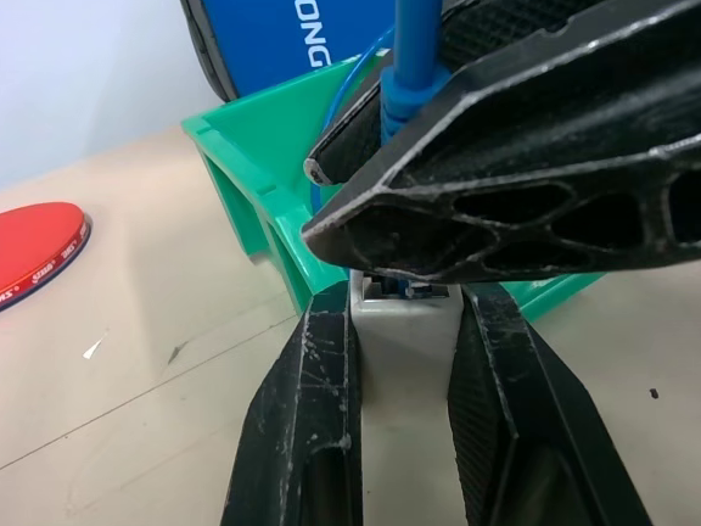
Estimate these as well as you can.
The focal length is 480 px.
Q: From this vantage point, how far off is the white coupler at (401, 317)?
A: From where the picture was taken, the white coupler at (401, 317) is about 73 mm away.
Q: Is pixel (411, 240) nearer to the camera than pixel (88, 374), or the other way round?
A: Between pixel (411, 240) and pixel (88, 374), the nearer to the camera turns out to be pixel (411, 240).
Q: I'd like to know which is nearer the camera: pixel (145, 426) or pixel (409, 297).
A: Of pixel (145, 426) and pixel (409, 297), nearest the camera position is pixel (409, 297).
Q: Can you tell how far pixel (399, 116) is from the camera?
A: Measured from the camera, pixel (399, 116) is 60 mm away.
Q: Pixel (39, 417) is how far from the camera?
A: The camera sees pixel (39, 417) at a depth of 209 mm.
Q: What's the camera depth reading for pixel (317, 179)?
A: As far as I can tell, pixel (317, 179) is 77 mm from the camera.
